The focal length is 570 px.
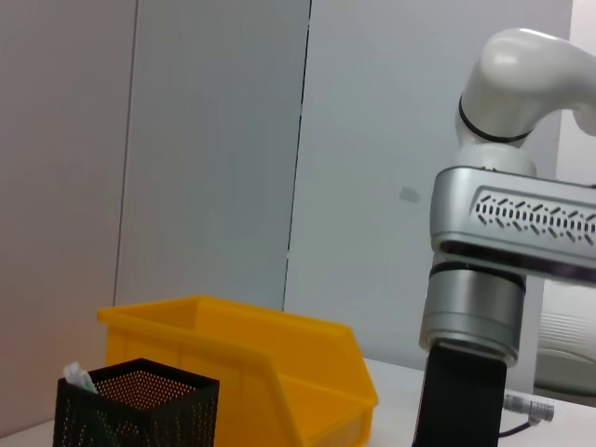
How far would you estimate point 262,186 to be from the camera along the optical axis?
877mm

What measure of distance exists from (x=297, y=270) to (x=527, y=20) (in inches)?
20.48

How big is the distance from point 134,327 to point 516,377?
600mm

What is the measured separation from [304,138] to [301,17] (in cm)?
19.5

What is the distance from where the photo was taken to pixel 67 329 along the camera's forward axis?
22.15 inches

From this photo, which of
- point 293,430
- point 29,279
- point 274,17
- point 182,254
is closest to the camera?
point 293,430

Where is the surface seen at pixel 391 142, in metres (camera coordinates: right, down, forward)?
(0.159, -0.136, 0.909)

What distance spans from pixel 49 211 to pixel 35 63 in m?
0.132

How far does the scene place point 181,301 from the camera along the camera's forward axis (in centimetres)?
58.7

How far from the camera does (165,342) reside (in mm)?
466

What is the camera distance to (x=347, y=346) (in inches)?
20.51

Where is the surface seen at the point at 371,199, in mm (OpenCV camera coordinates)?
(129, -44, 923)

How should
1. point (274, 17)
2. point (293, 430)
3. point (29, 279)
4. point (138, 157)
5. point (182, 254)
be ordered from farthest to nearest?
point (274, 17)
point (182, 254)
point (138, 157)
point (29, 279)
point (293, 430)

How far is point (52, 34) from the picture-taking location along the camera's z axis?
514mm

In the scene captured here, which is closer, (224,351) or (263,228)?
(224,351)

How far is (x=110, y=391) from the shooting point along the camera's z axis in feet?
1.254

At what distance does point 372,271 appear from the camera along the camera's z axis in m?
0.923

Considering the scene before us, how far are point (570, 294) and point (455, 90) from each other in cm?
192.9

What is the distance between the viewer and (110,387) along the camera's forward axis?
0.382 metres

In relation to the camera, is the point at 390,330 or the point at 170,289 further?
the point at 390,330

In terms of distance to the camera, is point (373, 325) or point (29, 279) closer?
point (29, 279)

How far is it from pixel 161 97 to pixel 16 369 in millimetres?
324

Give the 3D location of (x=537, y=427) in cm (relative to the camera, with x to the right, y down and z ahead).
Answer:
(27.8, 22.8, 64.8)
